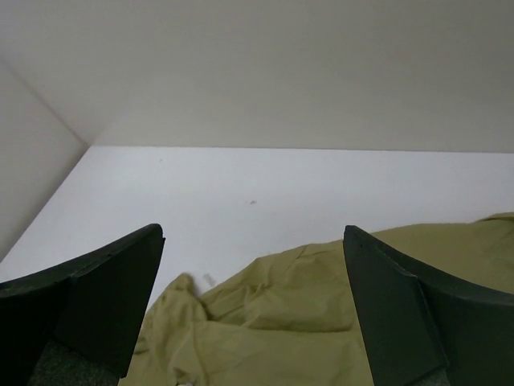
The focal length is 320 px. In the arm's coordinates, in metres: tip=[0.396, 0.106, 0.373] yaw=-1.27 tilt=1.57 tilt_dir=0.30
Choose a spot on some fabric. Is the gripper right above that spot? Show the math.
Fabric: at (279, 325)
Spot straight below the gripper: (334, 368)
Offset right in the picture ≈ -0.066 m
Offset up in the picture ≈ 0.053 m
Picture right, in the arm's axes = (cos(yaw), sin(yaw)) = (cos(-1.27), sin(-1.27)) = (0.296, -0.955)
Picture up, in the arm's axes = (-sin(yaw), cos(yaw)) = (0.955, 0.296)
Move = offset right × picture right + offset up × picture up = -0.066 × (0.296, -0.955) + 0.053 × (0.955, 0.296) = (0.031, 0.079) m
Target = tip + move = (0.396, 0.106) + (0.031, 0.079) = (0.427, 0.185) m
Length of the move = √(0.031² + 0.079²) = 0.085 m
Lined up (within 0.02 m)? 0.085 ≥ 0.02, so no
